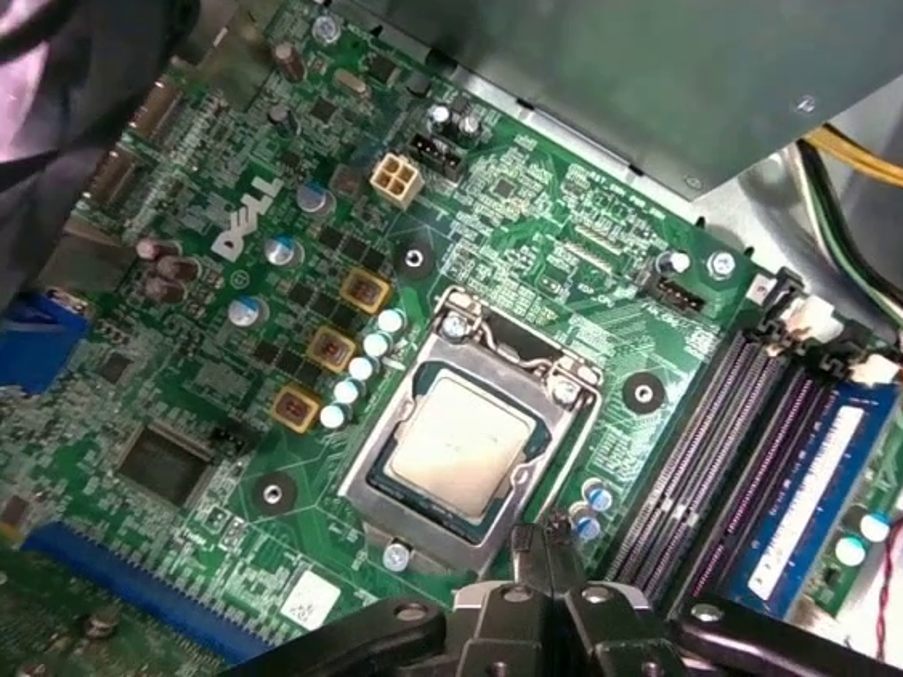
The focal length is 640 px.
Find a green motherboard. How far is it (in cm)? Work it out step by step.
Location: (512, 220)
Edge pixels: (210, 609), (500, 113)
Size in pixels = sqrt((500 - 210)**2 + (609 - 113)**2) = 575 px
True size ~ 15.9 cm
Depth = focal length * true size / size in pixels = 640 * 15.9 / 575 = 17.7 cm
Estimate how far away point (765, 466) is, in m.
0.174
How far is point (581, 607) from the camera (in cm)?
10.7
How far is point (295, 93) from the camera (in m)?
0.182
